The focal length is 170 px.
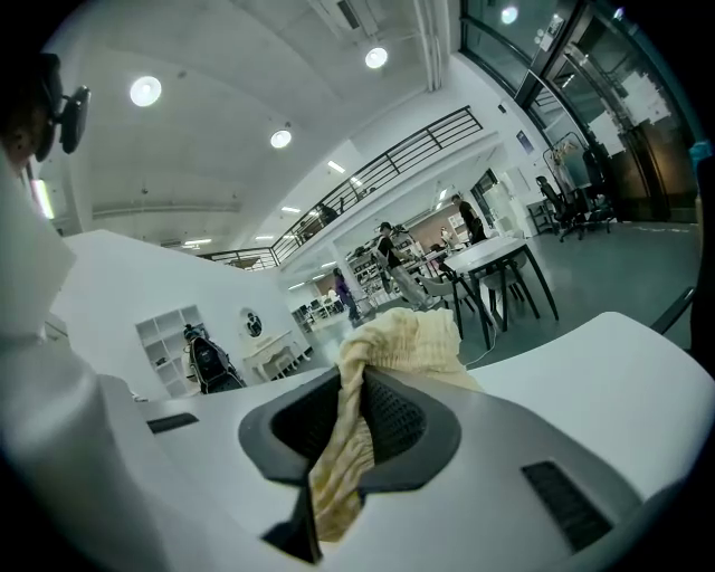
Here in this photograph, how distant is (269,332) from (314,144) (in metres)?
5.400

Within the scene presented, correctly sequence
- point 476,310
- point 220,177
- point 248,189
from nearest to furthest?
point 476,310, point 220,177, point 248,189

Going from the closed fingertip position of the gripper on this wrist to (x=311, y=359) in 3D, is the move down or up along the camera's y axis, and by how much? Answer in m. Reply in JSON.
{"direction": "down", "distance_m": 1.558}

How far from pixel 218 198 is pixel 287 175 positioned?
264.3 centimetres

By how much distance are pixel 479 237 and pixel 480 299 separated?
8.397ft

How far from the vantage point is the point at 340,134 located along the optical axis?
4173mm

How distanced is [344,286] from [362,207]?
221.7cm

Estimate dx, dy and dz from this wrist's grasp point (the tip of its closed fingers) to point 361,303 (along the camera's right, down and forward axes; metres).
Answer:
(0.203, 0.541, 4.816)

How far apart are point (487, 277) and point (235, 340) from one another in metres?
3.805

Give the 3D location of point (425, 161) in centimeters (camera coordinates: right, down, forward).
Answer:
(172.6, -298.8, 344.3)

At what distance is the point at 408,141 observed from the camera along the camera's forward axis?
11.646 feet

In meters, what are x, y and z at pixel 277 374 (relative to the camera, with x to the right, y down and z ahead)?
(-1.437, 1.713, 2.768)

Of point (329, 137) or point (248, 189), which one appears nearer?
point (329, 137)

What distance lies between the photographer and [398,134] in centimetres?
372.3

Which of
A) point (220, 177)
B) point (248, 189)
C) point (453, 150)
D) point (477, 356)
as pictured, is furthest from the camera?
point (248, 189)

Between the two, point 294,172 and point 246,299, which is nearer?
point 246,299

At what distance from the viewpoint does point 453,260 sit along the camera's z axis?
68.70 inches

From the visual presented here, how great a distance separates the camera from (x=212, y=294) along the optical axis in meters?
2.520

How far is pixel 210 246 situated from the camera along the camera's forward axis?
254.95 inches

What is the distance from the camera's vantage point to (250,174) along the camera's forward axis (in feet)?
14.728

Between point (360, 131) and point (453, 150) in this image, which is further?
point (360, 131)

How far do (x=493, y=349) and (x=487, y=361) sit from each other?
15.5cm

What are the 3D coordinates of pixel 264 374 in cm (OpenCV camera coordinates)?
(-150.6, 152.9, 241.7)

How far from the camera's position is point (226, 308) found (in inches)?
104.51

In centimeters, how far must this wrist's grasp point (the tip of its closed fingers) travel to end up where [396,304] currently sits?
444.8

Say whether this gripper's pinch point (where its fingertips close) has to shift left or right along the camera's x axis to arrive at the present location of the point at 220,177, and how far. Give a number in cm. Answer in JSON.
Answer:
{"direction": "left", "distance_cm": 420.2}

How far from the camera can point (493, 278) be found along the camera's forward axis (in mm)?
1386
